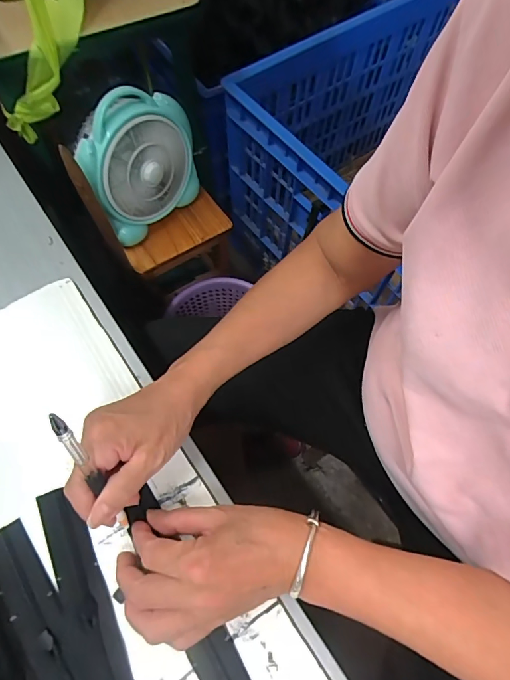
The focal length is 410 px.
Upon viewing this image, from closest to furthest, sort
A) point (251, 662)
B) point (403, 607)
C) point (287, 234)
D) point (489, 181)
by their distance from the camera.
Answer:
point (489, 181)
point (403, 607)
point (251, 662)
point (287, 234)

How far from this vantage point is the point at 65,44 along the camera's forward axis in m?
0.580

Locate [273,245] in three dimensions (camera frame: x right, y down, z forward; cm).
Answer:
(4.8, -24.1, 104.1)

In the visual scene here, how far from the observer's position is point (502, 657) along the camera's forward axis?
0.254m

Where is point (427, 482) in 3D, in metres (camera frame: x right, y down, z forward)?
(0.137, 0.113, 0.325)

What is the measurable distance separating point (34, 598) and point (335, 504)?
0.856 m

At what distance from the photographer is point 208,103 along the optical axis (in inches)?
37.51

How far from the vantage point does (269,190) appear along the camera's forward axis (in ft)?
2.971

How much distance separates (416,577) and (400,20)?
1.144 m

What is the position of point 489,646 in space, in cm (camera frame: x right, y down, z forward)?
(14.7, 19.2, 25.7)

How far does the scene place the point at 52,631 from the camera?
0.297 m

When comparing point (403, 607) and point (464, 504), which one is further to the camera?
point (464, 504)

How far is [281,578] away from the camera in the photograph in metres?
0.287

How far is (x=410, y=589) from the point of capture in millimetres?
278

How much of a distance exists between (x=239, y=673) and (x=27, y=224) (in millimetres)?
479

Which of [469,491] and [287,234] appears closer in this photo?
[469,491]

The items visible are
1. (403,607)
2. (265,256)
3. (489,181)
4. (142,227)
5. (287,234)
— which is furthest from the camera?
(265,256)

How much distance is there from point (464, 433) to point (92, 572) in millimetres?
300

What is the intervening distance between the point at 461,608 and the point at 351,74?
1096 mm

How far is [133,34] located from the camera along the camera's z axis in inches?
24.45

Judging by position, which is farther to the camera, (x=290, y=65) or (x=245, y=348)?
(x=290, y=65)

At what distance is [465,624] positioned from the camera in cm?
26.5

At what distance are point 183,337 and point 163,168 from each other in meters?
0.358
